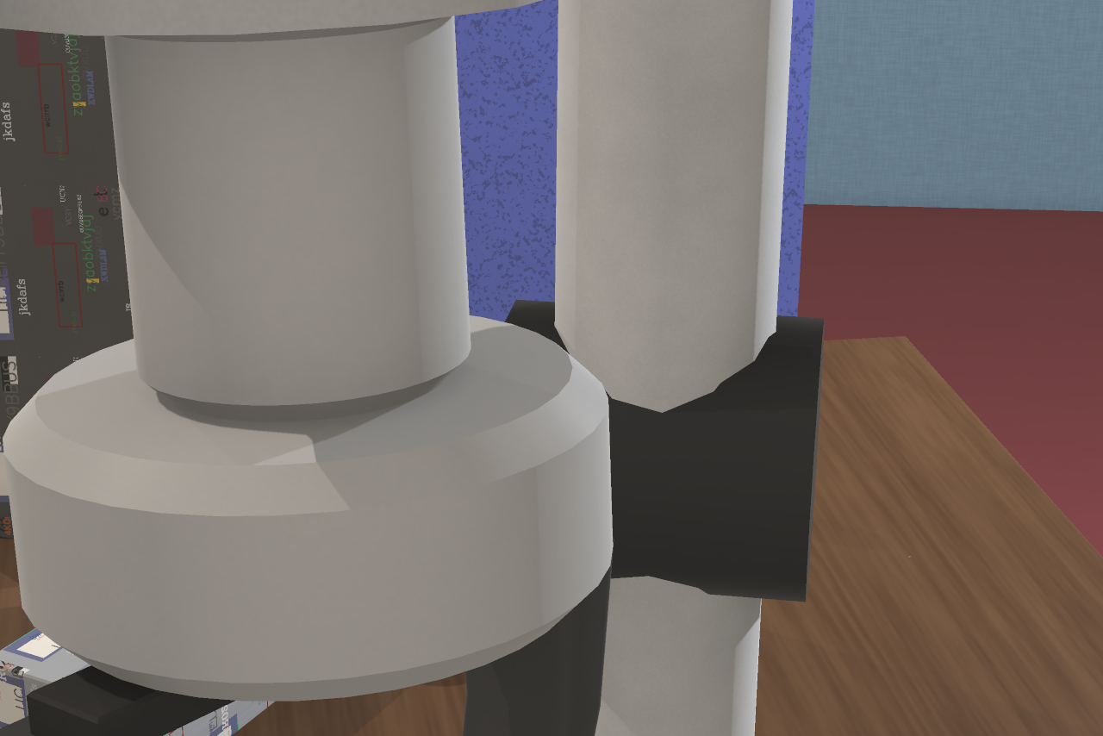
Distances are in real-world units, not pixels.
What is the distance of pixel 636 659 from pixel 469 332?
0.467 metres

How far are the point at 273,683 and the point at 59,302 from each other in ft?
2.752

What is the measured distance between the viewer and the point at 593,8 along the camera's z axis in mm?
653

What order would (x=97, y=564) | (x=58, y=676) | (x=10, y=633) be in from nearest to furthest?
(x=97, y=564), (x=58, y=676), (x=10, y=633)

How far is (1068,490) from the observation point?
282.8cm

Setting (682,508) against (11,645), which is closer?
(682,508)

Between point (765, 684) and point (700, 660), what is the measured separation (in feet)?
0.834

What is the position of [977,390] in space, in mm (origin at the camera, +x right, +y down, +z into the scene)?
(629, 34, 3148)

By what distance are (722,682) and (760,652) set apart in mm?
268

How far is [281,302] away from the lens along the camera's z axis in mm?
249

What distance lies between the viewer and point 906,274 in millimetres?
3627

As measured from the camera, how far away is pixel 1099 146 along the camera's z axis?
391.9 cm

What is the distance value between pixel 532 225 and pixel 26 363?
61.3cm

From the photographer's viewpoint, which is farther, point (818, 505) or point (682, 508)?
point (818, 505)

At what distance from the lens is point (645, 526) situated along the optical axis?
69.3 centimetres

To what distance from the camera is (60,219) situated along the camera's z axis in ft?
3.401

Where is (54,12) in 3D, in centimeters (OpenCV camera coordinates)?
(-5.3, -3.8, 22.9)

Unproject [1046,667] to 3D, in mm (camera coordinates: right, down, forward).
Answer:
(230, 139, 989)

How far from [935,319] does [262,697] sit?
324.6 centimetres

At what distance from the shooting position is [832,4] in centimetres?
384.9

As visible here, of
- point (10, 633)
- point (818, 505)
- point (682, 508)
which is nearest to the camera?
point (682, 508)

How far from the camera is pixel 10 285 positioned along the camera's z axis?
1.050 m

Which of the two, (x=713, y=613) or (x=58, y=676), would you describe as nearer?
(x=713, y=613)
